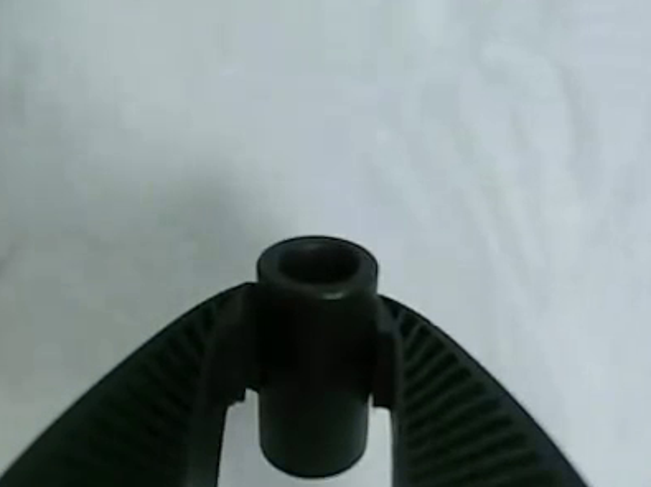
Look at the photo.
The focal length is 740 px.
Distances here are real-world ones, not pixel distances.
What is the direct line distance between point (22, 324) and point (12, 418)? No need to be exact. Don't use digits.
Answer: two centimetres
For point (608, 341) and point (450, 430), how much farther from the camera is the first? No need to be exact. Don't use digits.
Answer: six centimetres
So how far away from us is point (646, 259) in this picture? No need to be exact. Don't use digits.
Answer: fifteen centimetres
